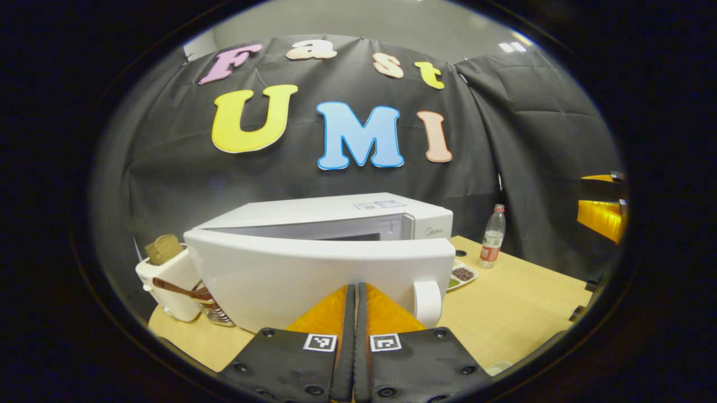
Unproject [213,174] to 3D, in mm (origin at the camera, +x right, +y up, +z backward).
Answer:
(-511, 124, -467)

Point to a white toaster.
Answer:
(168, 277)

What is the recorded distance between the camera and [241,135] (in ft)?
1.61

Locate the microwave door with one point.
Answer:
(319, 268)

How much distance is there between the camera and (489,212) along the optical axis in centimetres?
87.1

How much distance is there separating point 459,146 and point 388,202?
0.78 meters

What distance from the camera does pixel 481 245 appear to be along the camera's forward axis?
2.043ft

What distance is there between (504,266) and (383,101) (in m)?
0.91

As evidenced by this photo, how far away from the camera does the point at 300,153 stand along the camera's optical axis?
589 millimetres

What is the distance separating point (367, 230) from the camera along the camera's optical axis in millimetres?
257

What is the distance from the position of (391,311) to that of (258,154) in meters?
0.64

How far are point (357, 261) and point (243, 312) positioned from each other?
0.16 m

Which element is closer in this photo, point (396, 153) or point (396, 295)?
point (396, 295)

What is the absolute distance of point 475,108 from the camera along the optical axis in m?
0.83

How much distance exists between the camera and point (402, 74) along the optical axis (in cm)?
71.8

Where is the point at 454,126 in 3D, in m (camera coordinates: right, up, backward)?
(0.543, 0.514, -0.824)

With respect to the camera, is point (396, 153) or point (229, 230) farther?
point (396, 153)

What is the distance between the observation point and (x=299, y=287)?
0.439 ft

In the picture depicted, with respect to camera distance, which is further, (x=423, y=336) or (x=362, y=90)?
(x=362, y=90)
